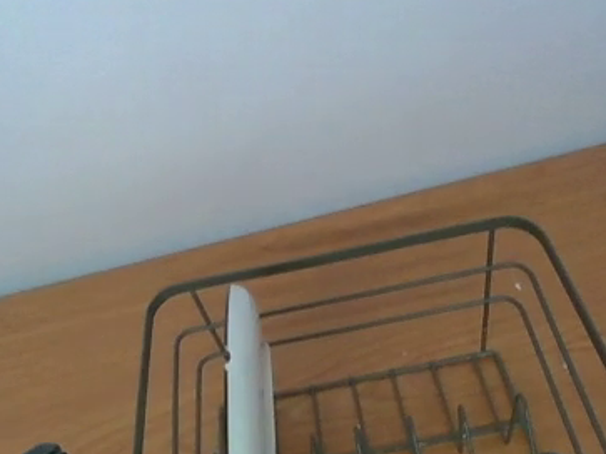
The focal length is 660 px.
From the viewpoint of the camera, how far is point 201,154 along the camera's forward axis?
0.55m

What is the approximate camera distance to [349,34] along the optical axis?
0.50 metres

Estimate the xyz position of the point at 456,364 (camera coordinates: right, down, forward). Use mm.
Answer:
(113, 102, 481)

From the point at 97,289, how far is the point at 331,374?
0.794 feet

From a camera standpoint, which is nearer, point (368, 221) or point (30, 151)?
point (30, 151)

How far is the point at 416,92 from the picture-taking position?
0.55 meters

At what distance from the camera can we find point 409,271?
21.76 inches

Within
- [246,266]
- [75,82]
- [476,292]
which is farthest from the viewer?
[246,266]

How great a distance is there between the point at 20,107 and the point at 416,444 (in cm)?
37.7

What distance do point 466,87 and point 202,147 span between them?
225mm

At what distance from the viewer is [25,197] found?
0.55 meters

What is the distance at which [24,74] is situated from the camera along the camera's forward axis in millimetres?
470

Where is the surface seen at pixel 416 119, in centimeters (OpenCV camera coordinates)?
(9.7, -9.2, 56.5)

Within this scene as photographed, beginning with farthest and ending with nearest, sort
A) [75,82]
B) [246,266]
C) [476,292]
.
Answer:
[246,266], [476,292], [75,82]

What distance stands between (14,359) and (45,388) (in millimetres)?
51

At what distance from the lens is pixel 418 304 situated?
0.53m

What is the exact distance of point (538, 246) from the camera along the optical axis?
548 mm

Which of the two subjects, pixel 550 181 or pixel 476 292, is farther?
pixel 550 181

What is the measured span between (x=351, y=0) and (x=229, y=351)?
0.975 ft

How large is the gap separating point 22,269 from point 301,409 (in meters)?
0.30

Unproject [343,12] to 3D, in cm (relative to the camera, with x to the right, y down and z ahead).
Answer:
(2.9, -15.7, 48.5)

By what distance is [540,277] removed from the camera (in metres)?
0.53

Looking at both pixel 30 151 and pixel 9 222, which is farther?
pixel 9 222
